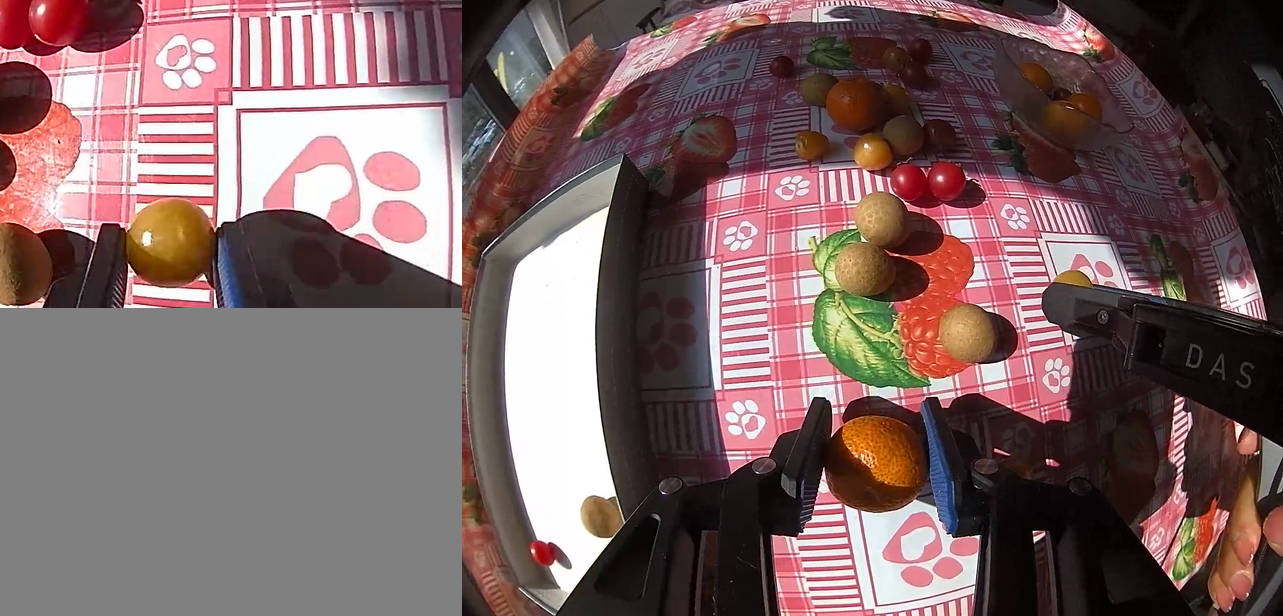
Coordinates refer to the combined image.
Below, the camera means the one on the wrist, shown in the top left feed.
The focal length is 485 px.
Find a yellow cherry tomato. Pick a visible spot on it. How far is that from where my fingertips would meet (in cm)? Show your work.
Where the fingertips would meet: pixel (171, 250), depth ≈ 12.9 cm
Yellow cherry tomato: pixel (171, 241), depth ≈ 11.3 cm
Forward = object depth − fingertip depth = 11.3 − 12.9 = -1.6 cm
Right of the fingertips ≈ 0.0 cm
Down from the fingertips ≈ -0.7 cm
Straight-line distance = √(forward² + right² + down²) = √((-1.6)² + 0.0² + (-0.7)²) = 1.7 cm
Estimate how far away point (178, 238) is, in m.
0.113
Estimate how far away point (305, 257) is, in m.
0.132
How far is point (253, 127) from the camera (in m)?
0.145
